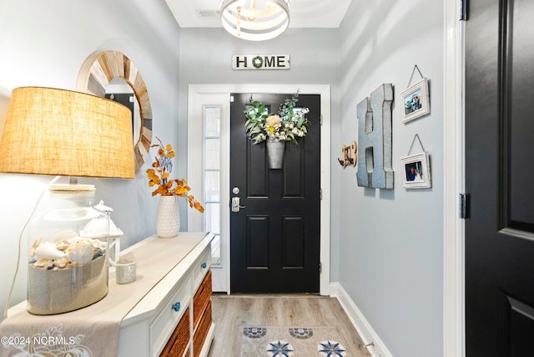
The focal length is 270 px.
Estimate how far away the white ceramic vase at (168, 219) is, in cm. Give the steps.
Opposite edges: (168, 195), (168, 237)
Real size ≈ 29.5 cm
Size in pixels = 237 - 195 = 42 px
Distance = focal length · real size / size in pixels = 270 · 29.5 / 42 = 189.6 cm
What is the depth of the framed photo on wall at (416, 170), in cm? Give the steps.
Opposite edges: (416, 153), (416, 188)
Real size ≈ 18.2 cm
Size in pixels = 188 - 153 = 35 px
Distance = focal length · real size / size in pixels = 270 · 18.2 / 35 = 140.4 cm
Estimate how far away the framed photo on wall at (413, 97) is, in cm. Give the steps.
Opposite edges: (426, 78), (403, 123)
Real size ≈ 26.5 cm
Size in pixels = √((426 - 403)² + (123 - 78)²) = 51 px
Distance = focal length · real size / size in pixels = 270 · 26.5 / 51 = 140.3 cm
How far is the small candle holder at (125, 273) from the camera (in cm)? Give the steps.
Opposite edges: (125, 258), (125, 284)
Real size ≈ 10.2 cm
Size in pixels = 284 - 258 = 26 px
Distance = focal length · real size / size in pixels = 270 · 10.2 / 26 = 105.9 cm
